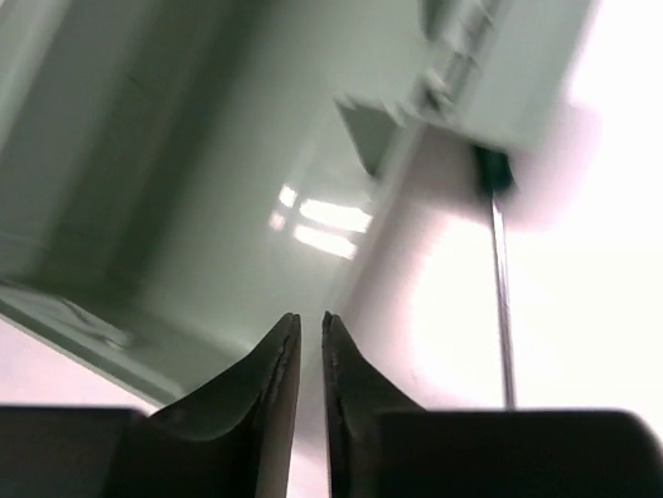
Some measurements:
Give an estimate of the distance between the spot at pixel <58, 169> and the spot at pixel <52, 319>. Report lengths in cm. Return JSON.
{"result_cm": 7.2}
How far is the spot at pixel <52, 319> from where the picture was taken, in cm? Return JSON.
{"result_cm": 23.5}
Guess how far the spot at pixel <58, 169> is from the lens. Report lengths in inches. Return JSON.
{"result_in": 8.6}
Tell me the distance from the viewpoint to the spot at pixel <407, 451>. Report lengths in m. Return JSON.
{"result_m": 0.032}
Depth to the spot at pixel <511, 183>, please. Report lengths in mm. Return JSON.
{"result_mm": 302}
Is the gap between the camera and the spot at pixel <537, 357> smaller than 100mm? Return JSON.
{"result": false}
